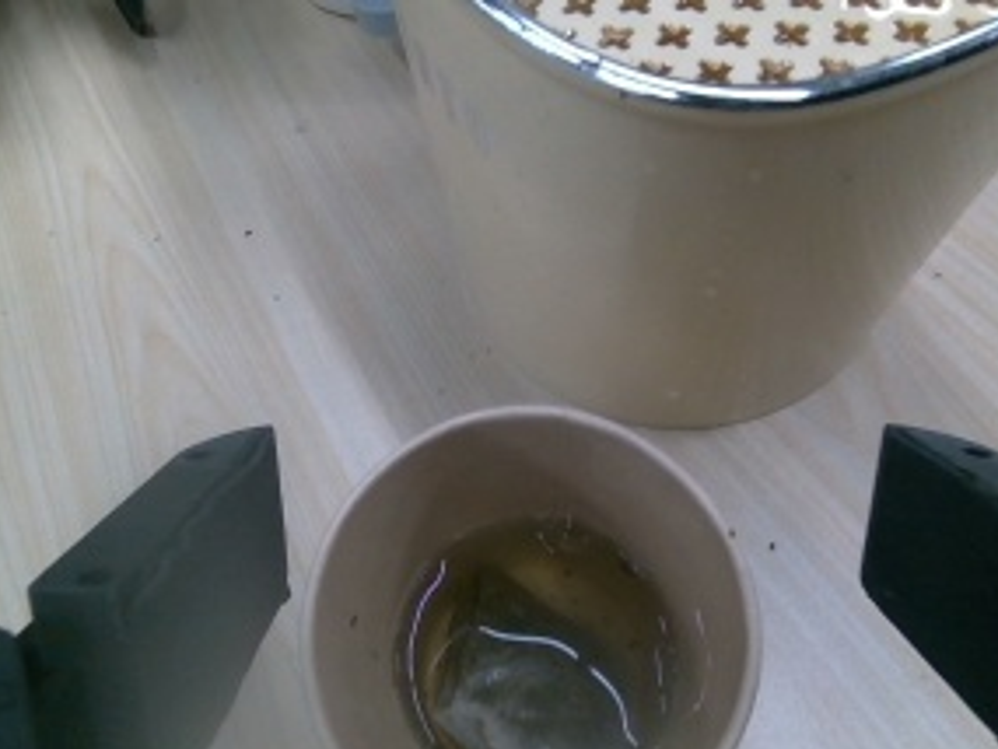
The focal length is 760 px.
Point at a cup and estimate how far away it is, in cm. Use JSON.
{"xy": [509, 463], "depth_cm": 15.2}
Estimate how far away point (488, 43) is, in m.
0.121
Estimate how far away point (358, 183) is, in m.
0.276
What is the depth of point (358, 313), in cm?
25.0
